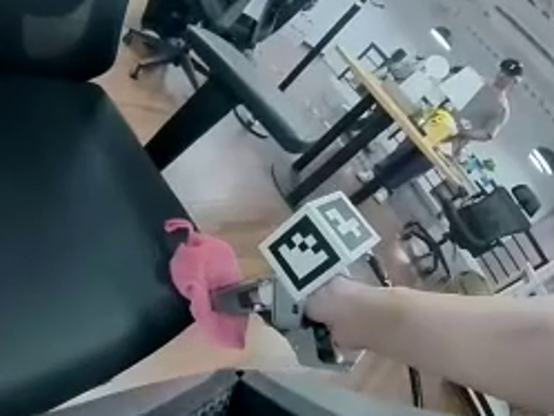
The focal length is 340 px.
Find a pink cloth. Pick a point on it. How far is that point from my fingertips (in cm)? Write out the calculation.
Where the fingertips would meet: pixel (256, 371), depth ≈ 11.0 cm
Pink cloth: pixel (205, 263), depth ≈ 40.2 cm
Forward = object depth − fingertip depth = 40.2 − 11.0 = 29.2 cm
Right of the fingertips ≈ -4.1 cm
Down from the fingertips ≈ 0.3 cm
Straight-line distance = √(forward² + right² + down²) = √(29.2² + (-4.1)² + 0.3²) = 29.5 cm
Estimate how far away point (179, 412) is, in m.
0.082
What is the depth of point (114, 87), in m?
1.408
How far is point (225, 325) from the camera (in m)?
0.382
